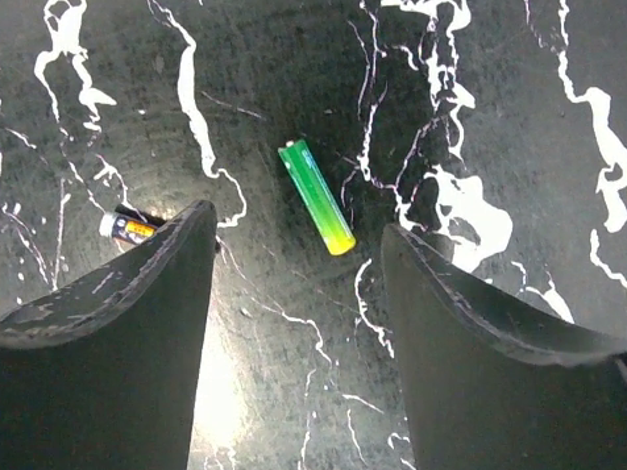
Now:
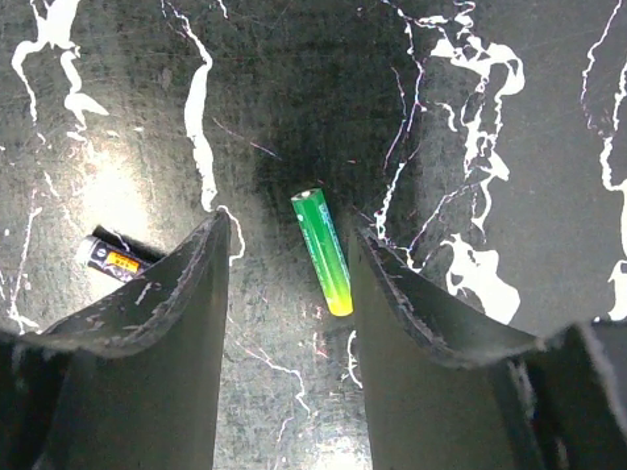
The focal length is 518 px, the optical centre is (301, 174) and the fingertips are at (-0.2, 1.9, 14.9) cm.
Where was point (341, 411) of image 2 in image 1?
[361, 357]
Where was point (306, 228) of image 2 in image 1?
[294, 174]
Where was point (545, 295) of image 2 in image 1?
[536, 214]
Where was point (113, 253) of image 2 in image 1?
[132, 222]
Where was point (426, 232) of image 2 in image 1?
[408, 168]
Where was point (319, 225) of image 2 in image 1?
[304, 170]
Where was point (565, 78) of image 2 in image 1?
[508, 4]
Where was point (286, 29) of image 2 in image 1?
[253, 5]
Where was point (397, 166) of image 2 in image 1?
[369, 109]
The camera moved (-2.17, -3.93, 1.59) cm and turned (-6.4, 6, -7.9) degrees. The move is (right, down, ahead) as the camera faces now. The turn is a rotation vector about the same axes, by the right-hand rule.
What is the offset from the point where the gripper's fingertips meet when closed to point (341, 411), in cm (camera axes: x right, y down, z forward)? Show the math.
In image 1: (361, 357)
Lens distortion: small
Without the rotation = (361, 357) rotated by (6.4, -6, 7.9) degrees = (285, 296)
Shift in y = 296 - 411 = -115 px
Pixels from centre = 296 - 174 = 122 px
Depth = (focal length × move down - pixels from centre × move ahead) / shift = (518 × (-3.93) - 122 × 1.59) / (-115) = (-2035.74 - 193.98) / (-115) = -2229.72 / (-115) = 19.4 cm
Right of the camera = (x - centre x) × depth / focal length = (341 - 301) × 19.4 / 518 = 1.5 cm
Down from the camera = (y - centre y) × depth / focal length = (411 - 174) × 19.4 / 518 = 8.9 cm
Offset = (right, down, depth) - fingertips = (1.5, 8.9, 19.4) - (-0.2, 1.9, 14.9) = (1.7, 7.0, 4.5) cm
Between the fingers? no
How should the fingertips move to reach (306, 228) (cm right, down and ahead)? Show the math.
In image 1: (294, 174)
Lens distortion: small
Without the rotation = (294, 174) rotated by (6.4, -6, 7.9) degrees = (243, 111)
Shift in y = 111 - 228 = -117 px
Pixels from centre = 111 - 174 = -63 px
Depth = (focal length × move down - pixels from centre × move ahead) / shift = (518 × (-3.93) - (-63) × 1.59) / (-117) = (-2035.74 - (-100.17)) / (-117) = -1935.57 / (-117) = 16.5 cm
Right of the camera = (x - centre x) × depth / focal length = (306 - 301) × 16.5 / 518 = 0.2 cm
Down from the camera = (y - centre y) × depth / focal length = (228 - 174) × 16.5 / 518 = 1.7 cm
Offset = (right, down, depth) - fingertips = (0.2, 1.7, 16.5) - (-0.2, 1.9, 14.9) = (0.4, -0.2, 1.6) cm
Between the fingers? maybe
